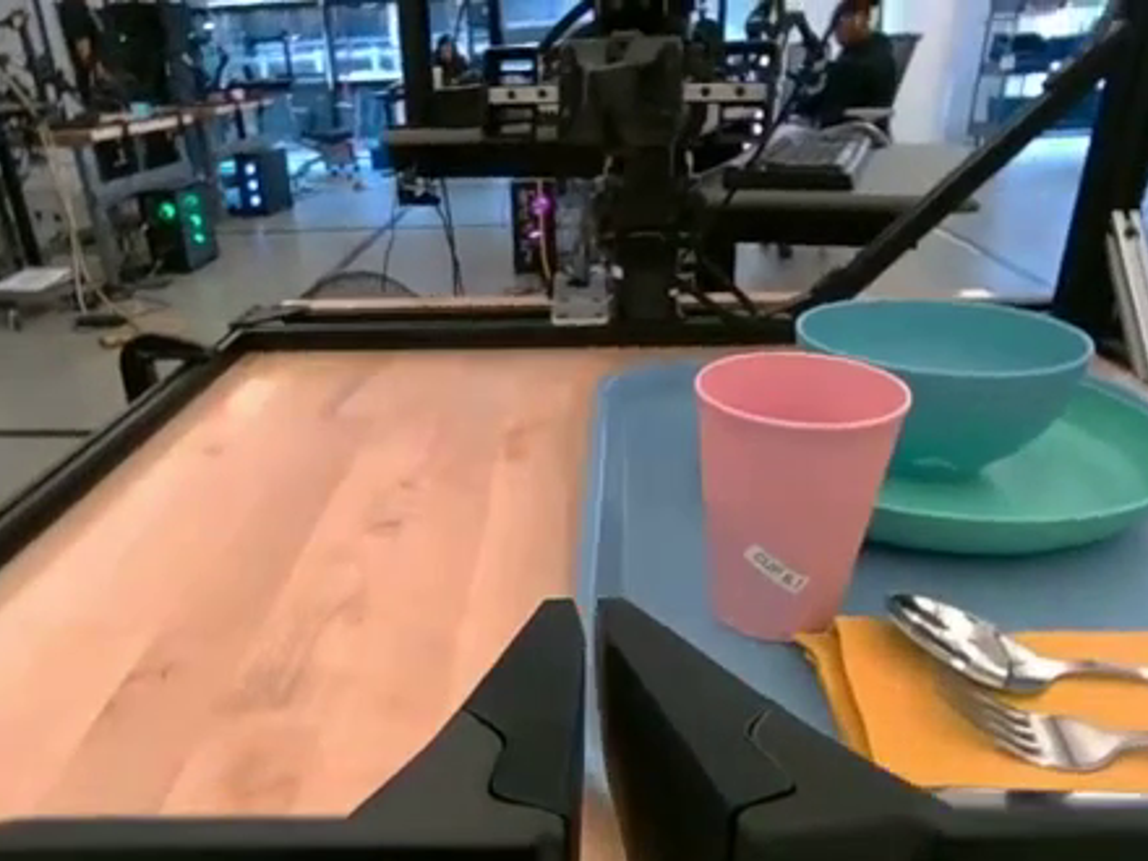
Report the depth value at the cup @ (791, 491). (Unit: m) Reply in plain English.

From where the picture was taken, the cup @ (791, 491) is about 0.325 m away.

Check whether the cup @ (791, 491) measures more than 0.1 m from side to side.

no

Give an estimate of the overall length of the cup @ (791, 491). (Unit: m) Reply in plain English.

At full length, the cup @ (791, 491) measures close to 0.120 m.

